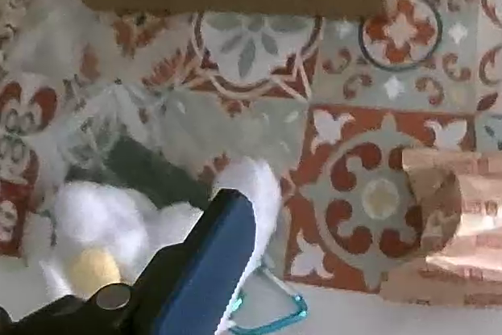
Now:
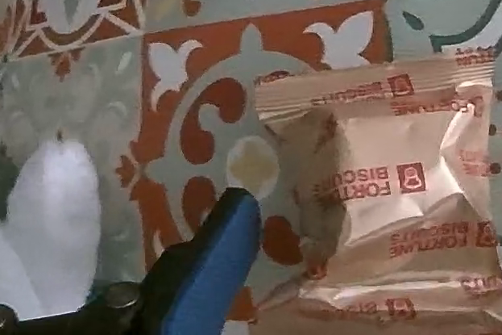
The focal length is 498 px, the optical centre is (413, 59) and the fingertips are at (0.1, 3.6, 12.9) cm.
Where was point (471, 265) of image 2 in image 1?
out of view
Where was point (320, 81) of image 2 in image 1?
[439, 155]
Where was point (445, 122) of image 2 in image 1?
out of view
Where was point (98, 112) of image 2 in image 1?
[264, 145]
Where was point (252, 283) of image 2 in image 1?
[367, 267]
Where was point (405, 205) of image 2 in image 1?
[487, 221]
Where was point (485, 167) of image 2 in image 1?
out of view
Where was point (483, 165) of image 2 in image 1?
out of view
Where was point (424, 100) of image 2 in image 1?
[496, 172]
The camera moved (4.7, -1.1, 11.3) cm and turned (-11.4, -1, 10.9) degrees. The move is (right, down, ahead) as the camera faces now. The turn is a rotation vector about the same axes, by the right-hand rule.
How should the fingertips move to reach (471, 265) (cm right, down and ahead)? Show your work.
Same point in image 1: out of view, so can't triangulate
Estimated depth ~ 11.1 cm
Right of the camera ~ 1.4 cm
Down from the camera ~ 4.9 cm
From the fingertips = (right, down, depth) - fingertips = (1.4, 4.9, 11.1) - (0.1, 3.6, 12.9) = (1.3, 1.3, -1.8) cm
Would the fingertips close on that exact spot? yes
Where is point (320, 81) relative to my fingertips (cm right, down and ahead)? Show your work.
Same point in image 1: (439, 155)
Lens distortion: small
With the camera's turn undone = (439, 155) rotated by (11.4, 1, -10.9) degrees = (455, 48)
Parallax in x = 455 - 320 = 135 px
Pixels from centre = 455 - 413 = 42 px
Depth = (focal length * move right - pixels from centre * move ahead) / parallax = (498 * 4.7 - 42 * 11.3) / 135 = (2340.6 - 474.6) / 135 = 1866 / 135 = 13.8 cm
Right of the camera = (x - centre x) * depth / focal length = (320 - 413) * 13.8 / 498 = -2.6 cm
Down from the camera = (y - centre y) * depth / focal length = (81 - 59) * 13.8 / 498 = 0.6 cm
From the fingertips = (right, down, depth) - fingertips = (-2.6, 0.6, 13.8) - (0.1, 3.6, 12.9) = (-2.7, -3.0, 0.9) cm
Would the fingertips close on that exact spot? no
